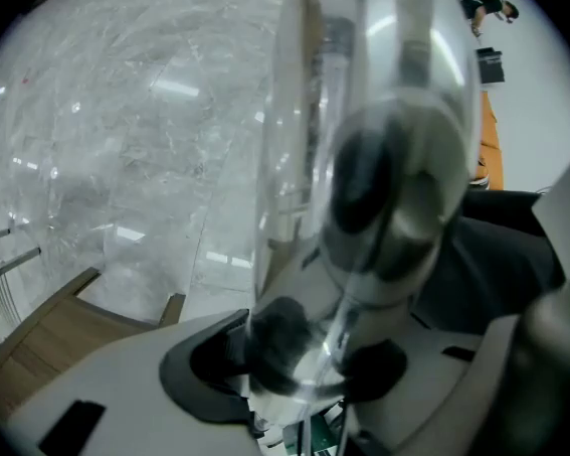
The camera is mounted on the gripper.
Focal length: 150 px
Estimate the distance between the camera and the surface at (194, 283). [cm] A rough figure will do. Answer in a sentence.
Answer:
It's about 55 centimetres away.
Give me the range from the camera to the surface at (190, 185). [cm] A rough figure will do. Tell me briefly.
Answer:
Roughly 49 centimetres.
What's the distance from my viewpoint to the surface at (207, 114) (cm)? A rough figure will do. Tell me briefly.
Answer:
Roughly 45 centimetres.
How far off is the surface at (265, 133) from whoever took this picture (cm)? A rough figure will do. Tell me briefly.
Answer:
54 centimetres or so.
I'd like the distance from the camera to the surface at (176, 277). [cm] A rough figure will do. Tell me briefly.
Answer:
Estimated at 52 centimetres.
How far into the scene is the surface at (186, 199), counting from the camera (cm)? A rough figure will do. Answer in a sentence.
Answer:
Its depth is about 49 centimetres.
